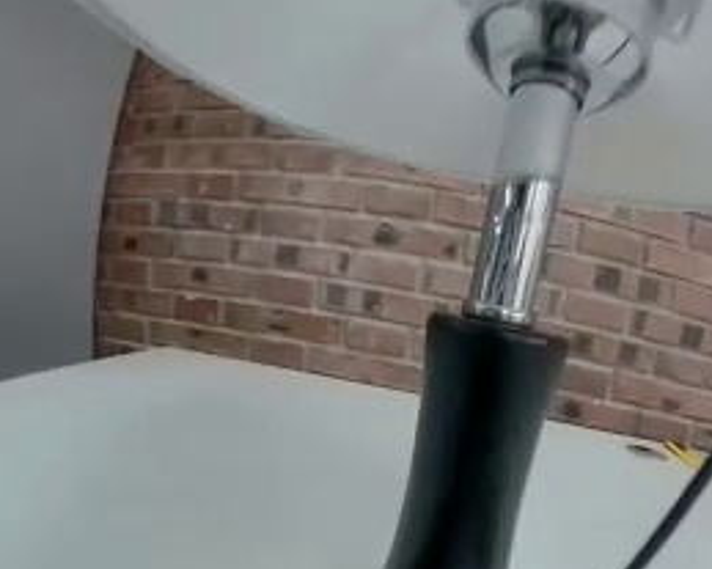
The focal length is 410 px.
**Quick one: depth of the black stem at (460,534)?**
Somewhere near 7.9 centimetres.

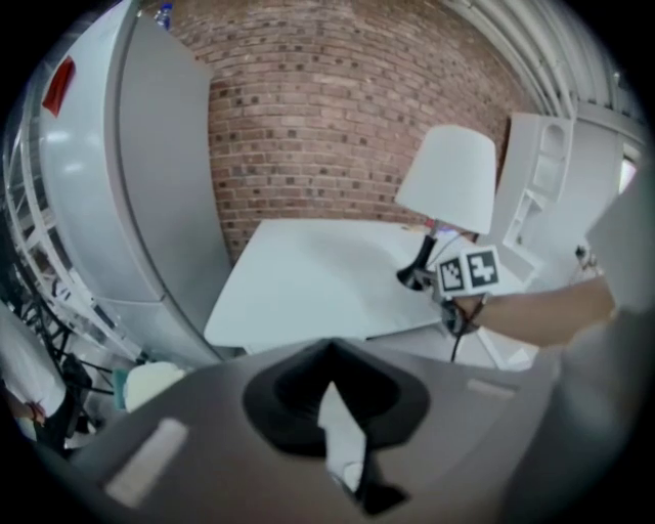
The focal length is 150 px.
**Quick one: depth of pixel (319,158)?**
Somewhere near 69.7 centimetres.

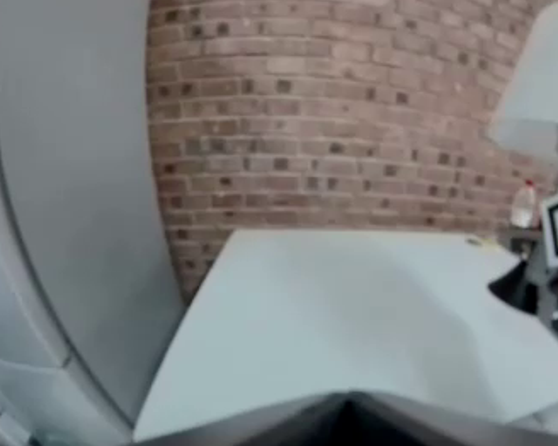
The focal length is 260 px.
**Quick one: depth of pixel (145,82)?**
Somewhere near 77.3 centimetres.

